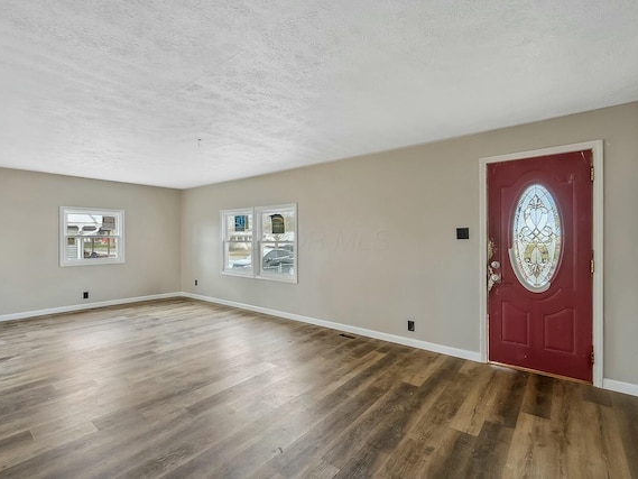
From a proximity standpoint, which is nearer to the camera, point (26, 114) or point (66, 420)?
point (66, 420)

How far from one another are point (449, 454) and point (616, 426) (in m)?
1.35

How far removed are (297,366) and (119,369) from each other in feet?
5.99

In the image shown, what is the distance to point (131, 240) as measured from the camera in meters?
6.50

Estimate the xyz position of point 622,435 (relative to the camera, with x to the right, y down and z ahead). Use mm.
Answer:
(2080, 1345, 2161)

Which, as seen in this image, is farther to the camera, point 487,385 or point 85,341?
point 85,341

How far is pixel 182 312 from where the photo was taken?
5.68 meters

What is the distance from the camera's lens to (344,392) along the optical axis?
2767 millimetres

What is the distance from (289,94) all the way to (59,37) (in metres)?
1.41

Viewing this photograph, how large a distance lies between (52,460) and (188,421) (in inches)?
30.6

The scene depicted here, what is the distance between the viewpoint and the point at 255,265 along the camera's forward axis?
5778 mm

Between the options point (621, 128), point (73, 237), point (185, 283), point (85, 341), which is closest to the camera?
point (621, 128)

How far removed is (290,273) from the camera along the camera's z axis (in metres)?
5.39

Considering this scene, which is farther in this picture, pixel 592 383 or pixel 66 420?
pixel 592 383

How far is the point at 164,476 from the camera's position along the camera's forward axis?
177 centimetres

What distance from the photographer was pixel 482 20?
5.35 feet

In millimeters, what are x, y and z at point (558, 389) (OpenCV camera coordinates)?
(2123, 1332, 2790)

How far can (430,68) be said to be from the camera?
2103 mm

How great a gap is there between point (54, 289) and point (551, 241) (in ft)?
24.2

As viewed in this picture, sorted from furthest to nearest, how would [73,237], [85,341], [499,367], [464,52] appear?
[73,237]
[85,341]
[499,367]
[464,52]

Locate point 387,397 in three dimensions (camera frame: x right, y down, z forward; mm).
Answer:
(579, 1344, 2667)

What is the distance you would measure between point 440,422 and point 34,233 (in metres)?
6.56

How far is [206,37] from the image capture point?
1.74 metres
